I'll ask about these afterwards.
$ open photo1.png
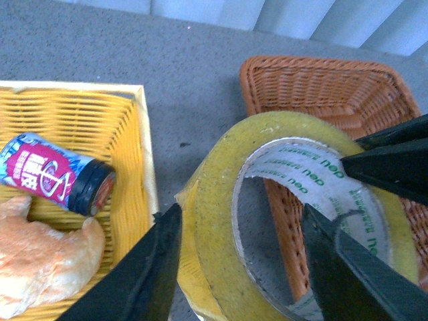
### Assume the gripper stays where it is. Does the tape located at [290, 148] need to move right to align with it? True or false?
false

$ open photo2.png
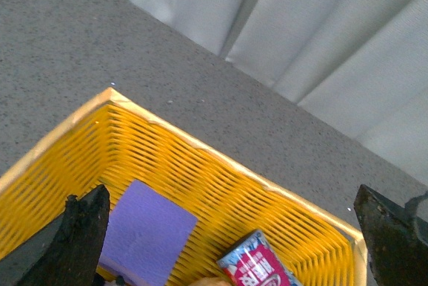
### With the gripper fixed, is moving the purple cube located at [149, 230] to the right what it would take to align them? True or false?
true

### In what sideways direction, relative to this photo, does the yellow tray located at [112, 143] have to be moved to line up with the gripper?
right

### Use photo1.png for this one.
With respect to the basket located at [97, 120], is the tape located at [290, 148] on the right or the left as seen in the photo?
right

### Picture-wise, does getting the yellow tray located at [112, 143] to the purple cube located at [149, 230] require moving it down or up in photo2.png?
down

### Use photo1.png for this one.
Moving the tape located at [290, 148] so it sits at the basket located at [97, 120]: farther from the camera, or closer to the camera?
farther

